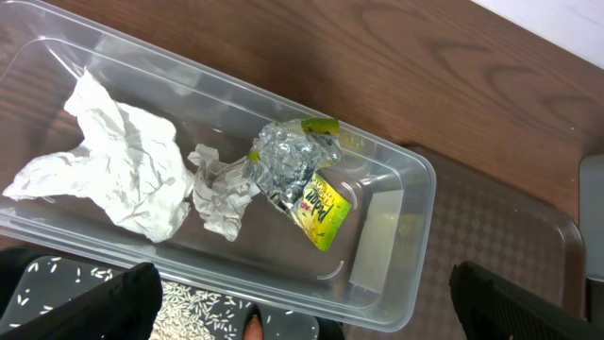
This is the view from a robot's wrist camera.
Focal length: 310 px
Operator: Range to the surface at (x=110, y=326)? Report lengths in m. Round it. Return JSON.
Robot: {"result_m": 0.08}
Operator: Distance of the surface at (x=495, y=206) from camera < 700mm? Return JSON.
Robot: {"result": true}
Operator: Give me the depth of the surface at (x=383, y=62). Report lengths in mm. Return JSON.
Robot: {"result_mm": 372}
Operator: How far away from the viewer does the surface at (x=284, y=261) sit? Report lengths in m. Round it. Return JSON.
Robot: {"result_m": 0.29}
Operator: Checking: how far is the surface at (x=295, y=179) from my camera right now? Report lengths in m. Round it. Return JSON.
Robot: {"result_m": 0.24}
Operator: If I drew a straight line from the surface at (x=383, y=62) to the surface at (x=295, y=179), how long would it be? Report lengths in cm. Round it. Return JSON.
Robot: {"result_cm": 21}
